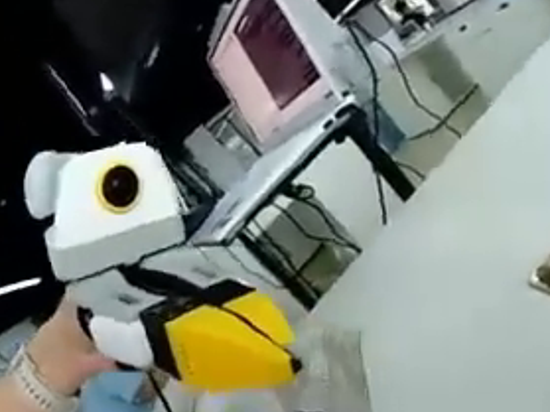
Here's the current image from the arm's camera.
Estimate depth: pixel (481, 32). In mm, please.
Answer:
2326 millimeters
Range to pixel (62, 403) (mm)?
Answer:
243 millimeters
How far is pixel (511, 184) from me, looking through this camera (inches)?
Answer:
12.6 inches
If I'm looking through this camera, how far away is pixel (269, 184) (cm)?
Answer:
49.6 centimeters
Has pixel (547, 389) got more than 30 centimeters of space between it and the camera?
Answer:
No
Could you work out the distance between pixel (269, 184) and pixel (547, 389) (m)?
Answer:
0.389 meters
